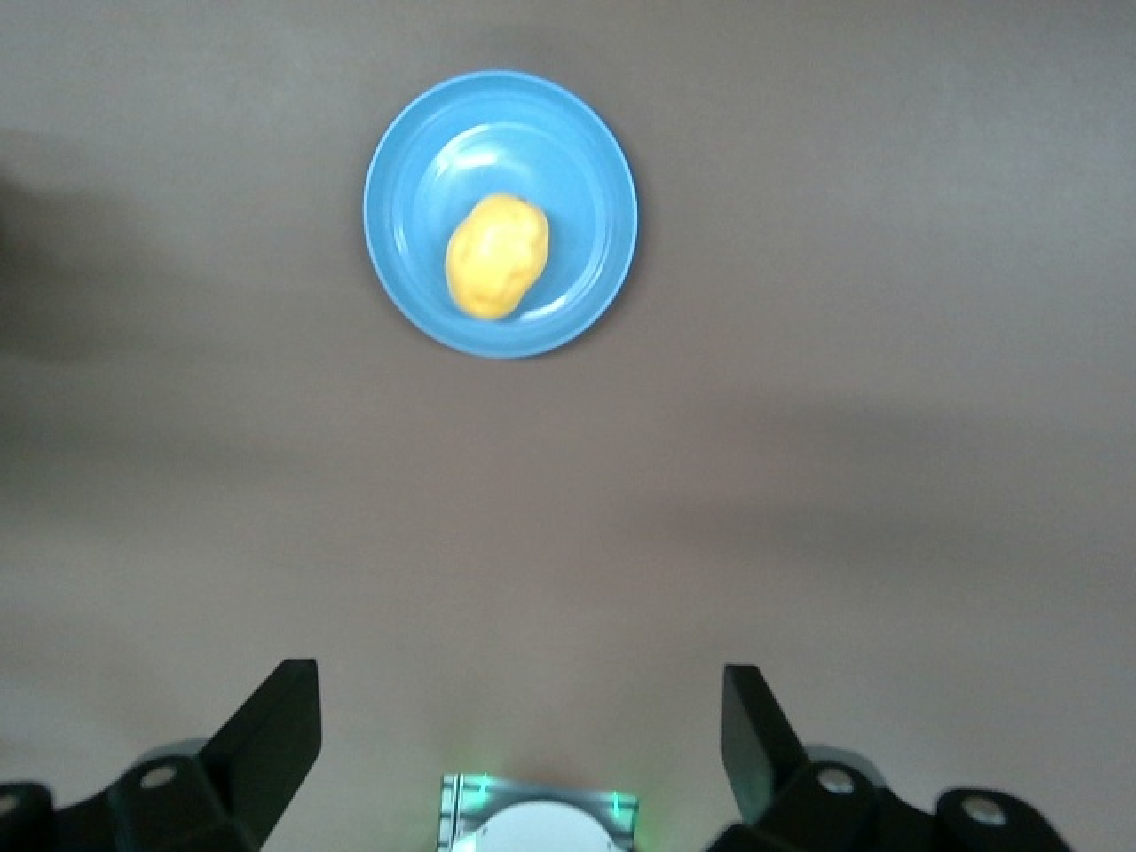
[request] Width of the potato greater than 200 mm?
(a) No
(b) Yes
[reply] a
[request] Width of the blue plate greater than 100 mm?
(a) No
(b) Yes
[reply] b
